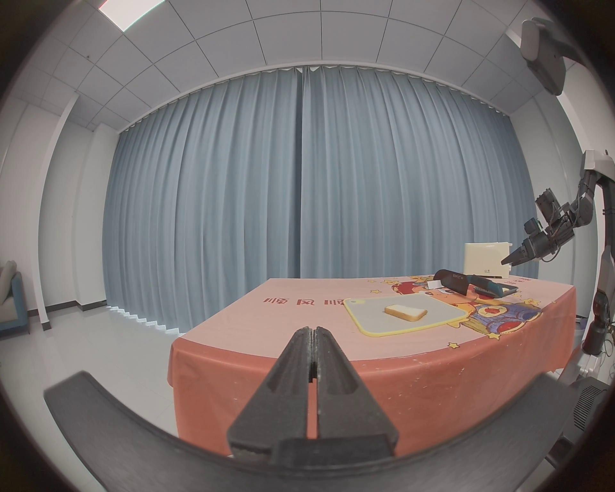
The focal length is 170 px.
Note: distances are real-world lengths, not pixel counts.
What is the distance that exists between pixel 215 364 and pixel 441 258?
1.57m

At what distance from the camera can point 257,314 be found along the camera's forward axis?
0.35 meters

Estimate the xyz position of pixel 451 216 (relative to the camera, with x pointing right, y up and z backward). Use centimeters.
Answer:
(122.8, 24.6, -113.2)

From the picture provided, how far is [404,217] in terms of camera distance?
3.811 ft

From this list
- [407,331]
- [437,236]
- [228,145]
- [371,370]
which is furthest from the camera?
[228,145]

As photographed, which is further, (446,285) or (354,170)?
(354,170)

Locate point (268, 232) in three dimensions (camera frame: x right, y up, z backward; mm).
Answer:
(-299, 99, -1257)

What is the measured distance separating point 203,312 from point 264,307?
1387 mm

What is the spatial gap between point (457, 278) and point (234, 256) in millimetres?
1417

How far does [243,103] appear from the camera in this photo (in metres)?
1.32

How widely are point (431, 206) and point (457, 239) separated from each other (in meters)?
0.38

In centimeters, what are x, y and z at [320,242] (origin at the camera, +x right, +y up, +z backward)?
(9.8, 1.7, -124.1)

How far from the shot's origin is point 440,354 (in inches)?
6.49

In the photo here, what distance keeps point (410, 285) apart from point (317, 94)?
5.800 ft

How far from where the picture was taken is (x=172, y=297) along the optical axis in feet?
4.53

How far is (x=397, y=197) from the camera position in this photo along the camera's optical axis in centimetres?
118.2

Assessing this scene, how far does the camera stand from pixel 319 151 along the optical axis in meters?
1.25

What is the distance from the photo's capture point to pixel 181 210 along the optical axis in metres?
1.34

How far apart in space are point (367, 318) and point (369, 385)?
0.16 metres

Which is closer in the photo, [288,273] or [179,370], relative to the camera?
[179,370]

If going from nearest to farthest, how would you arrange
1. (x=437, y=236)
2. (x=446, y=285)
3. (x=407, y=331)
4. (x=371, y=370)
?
1. (x=371, y=370)
2. (x=407, y=331)
3. (x=446, y=285)
4. (x=437, y=236)

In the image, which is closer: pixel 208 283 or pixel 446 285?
pixel 446 285

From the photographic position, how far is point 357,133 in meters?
1.22
